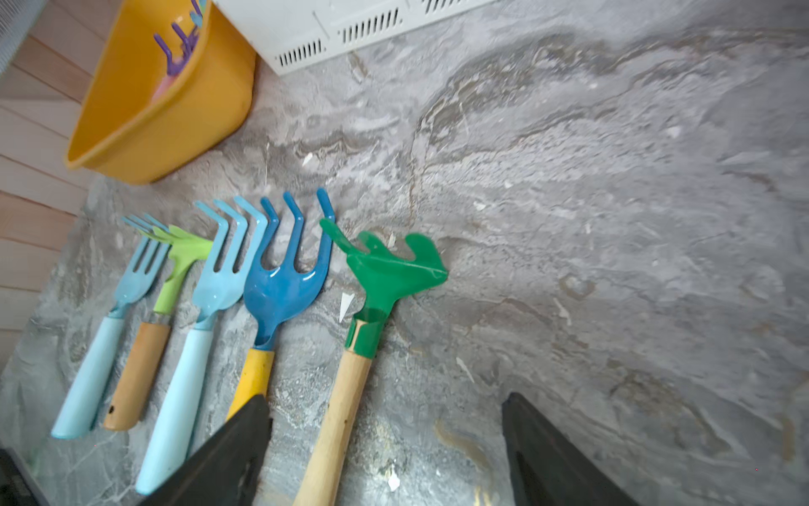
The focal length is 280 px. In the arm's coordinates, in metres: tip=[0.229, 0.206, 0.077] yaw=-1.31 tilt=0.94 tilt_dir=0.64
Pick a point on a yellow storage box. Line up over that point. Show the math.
Yellow storage box: at (136, 138)
Spot straight below the gripper: (446, 397)
Gap right in the picture: about -0.292 m
Gap up in the picture: about 0.218 m
Picture right, in the arm's axes = (cos(yaw), sin(yaw)) = (cos(-1.31), sin(-1.31)) = (0.258, -0.966)
Picture up, in the arm's axes = (-sin(yaw), cos(yaw)) = (0.966, 0.258)
Move = gap right * picture right + gap up * picture up = -0.292 * (0.258, -0.966) + 0.218 * (0.966, 0.258) = (0.135, 0.338) m
New position = tip + move = (0.229, 0.206) + (0.135, 0.338) = (0.364, 0.544) m
Distance to move = sqrt(0.135^2 + 0.338^2) = 0.364 m
Lined up already (within 0.02 m)? 0.364 >= 0.02, so no
